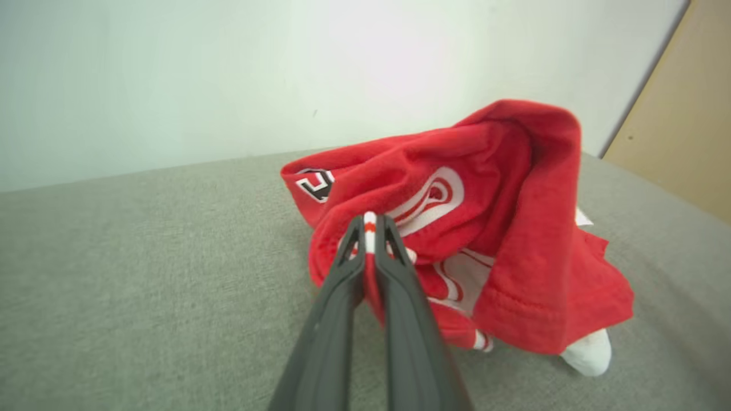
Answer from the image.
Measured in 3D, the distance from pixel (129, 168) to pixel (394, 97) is 18 inches.
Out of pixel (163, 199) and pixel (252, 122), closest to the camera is pixel (163, 199).
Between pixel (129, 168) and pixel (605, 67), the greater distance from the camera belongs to pixel (605, 67).
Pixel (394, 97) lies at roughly 22 inches from the camera.
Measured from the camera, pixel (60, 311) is 6 inches away.
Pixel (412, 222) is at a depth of 5 inches.
